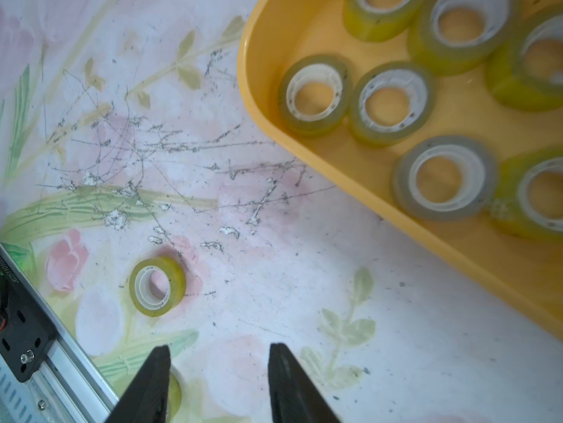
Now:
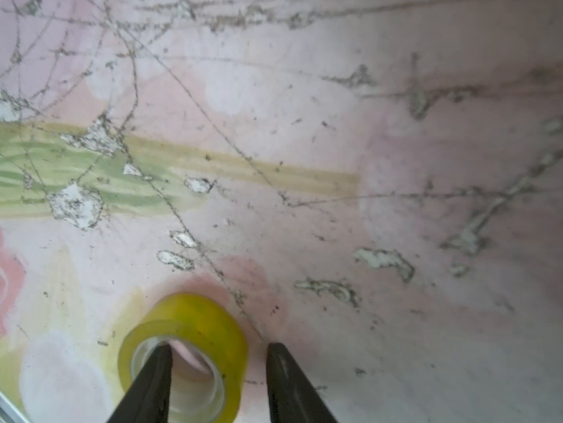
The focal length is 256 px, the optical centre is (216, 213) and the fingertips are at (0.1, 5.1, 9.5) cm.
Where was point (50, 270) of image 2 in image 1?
[100, 251]
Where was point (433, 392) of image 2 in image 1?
[253, 286]
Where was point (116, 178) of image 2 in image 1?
[133, 206]
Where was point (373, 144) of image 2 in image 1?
[221, 188]
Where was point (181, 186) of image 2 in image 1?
[158, 208]
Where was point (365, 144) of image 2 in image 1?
[218, 188]
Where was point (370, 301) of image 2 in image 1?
[226, 248]
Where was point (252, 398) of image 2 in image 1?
[187, 304]
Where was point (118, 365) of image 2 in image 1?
[127, 297]
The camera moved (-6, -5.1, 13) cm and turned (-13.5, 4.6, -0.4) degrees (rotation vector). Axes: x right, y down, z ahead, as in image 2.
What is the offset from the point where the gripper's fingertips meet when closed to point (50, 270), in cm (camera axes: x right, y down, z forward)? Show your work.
In image 1: (100, 251)
Lens distortion: small
Corrected for the turn = (100, 251) rotated by (13.5, -4.6, 0.4) degrees = (75, 190)
Shift in y = 190 - 270 = -80 px
Pixels from centre = 190 - 213 = -23 px
Depth = (focal length · move down - pixels from centre · move ahead) / shift = (256 · (-5.1) - (-23) · 13) / (-80) = (-1305.6 - (-299)) / (-80) = -1006.6 / (-80) = 12.6 cm
Right of the camera ≈ -8.1 cm
Down from the camera ≈ 2.6 cm
From the fingertips = (right, down, depth) - fingertips = (-8.1, 2.6, 12.6) - (0.1, 5.1, 9.5) = (-8.2, -2.5, 3.1) cm
Between the fingers? no
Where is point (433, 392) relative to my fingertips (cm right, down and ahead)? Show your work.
In image 1: (253, 286)
Lens distortion: small
Corrected for the turn = (253, 286) rotated by (13.5, -4.6, 0.4) degrees = (231, 224)
Shift in x = 231 - 433 = -202 px
Pixels from centre = 231 - 216 = 15 px
Depth = (focal length · move right - pixels from centre · move ahead) / shift = (256 · (-6) - 15 · 13) / (-202) = (-1536 - 195) / (-202) = -1731 / (-202) = 8.6 cm
Right of the camera ≈ 7.3 cm
Down from the camera ≈ 5.6 cm
From the fingertips = (right, down, depth) - fingertips = (7.3, 5.6, 8.6) - (0.1, 5.1, 9.5) = (7.2, 0.5, -0.9) cm
Between the fingers? no
